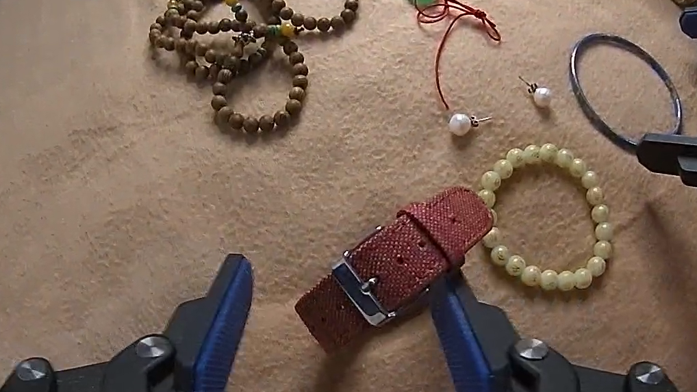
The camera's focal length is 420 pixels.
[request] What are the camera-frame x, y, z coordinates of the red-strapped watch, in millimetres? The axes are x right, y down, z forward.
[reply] (12, 29, 100)
